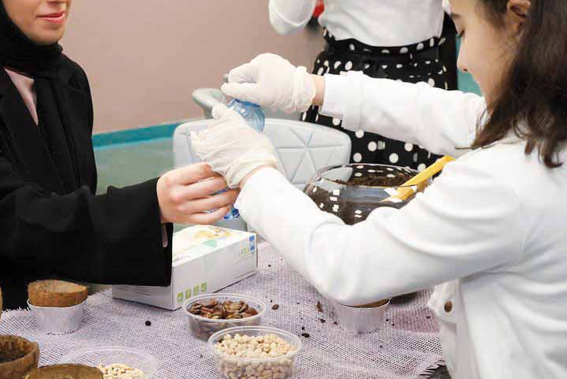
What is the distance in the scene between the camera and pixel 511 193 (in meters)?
0.89

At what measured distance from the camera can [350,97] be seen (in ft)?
4.95

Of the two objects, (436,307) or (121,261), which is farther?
(121,261)

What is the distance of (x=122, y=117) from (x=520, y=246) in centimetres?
523

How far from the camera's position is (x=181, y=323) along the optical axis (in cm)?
126

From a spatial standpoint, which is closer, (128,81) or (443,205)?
(443,205)

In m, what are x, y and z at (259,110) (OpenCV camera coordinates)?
(-0.04, -0.13, 1.33)

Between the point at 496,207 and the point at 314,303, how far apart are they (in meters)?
0.52

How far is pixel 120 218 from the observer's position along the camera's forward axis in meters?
1.33

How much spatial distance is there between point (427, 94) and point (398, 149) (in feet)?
2.93

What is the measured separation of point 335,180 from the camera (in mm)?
1395

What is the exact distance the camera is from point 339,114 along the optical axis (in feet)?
5.01

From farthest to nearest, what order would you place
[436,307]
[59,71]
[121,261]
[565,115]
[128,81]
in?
[128,81] → [59,71] → [121,261] → [436,307] → [565,115]

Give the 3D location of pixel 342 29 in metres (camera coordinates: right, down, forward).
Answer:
(0.18, -0.48, 2.46)

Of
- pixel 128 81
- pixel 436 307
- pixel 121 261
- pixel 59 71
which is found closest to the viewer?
pixel 436 307

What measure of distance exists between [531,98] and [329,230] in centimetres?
30

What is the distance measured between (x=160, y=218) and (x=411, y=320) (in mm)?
438

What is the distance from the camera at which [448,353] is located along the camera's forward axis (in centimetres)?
106

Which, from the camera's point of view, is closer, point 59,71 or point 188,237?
point 188,237

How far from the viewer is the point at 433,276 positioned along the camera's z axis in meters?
0.95

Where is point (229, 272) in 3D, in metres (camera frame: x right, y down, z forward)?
(-0.09, 0.14, 1.42)

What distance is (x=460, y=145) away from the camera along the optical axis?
153 centimetres

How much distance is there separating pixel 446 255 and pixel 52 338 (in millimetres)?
606
